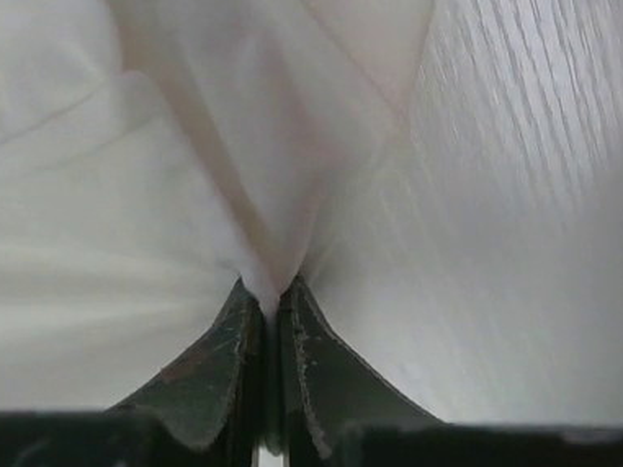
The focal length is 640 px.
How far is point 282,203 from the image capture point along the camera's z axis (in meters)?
0.140

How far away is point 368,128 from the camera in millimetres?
133

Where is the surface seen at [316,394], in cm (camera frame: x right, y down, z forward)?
(0.1, 2.0, 8.2)

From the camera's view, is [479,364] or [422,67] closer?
[422,67]

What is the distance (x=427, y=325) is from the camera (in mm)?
159

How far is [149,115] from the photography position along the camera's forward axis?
13.3 centimetres

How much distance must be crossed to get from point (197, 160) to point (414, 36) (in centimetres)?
5.2

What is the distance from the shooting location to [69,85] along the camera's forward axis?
0.129 metres

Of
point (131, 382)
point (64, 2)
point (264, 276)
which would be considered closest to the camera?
point (64, 2)

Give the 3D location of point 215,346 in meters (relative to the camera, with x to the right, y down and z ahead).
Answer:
(-0.015, 0.017, 0.099)

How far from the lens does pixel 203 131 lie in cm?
13.4

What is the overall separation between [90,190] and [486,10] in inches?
3.59

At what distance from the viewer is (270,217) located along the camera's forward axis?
0.142m

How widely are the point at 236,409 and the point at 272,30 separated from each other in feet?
0.254

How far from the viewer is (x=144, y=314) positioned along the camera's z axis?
154mm

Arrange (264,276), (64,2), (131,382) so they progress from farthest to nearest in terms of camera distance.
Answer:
(131,382)
(264,276)
(64,2)

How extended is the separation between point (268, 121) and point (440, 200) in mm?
42

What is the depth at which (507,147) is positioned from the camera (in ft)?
0.447

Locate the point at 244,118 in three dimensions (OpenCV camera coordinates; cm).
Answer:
(-1.4, -2.4, 13.2)

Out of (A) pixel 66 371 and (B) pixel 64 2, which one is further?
(A) pixel 66 371

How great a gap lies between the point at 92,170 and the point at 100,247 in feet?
0.062

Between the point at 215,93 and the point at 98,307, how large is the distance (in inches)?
2.40
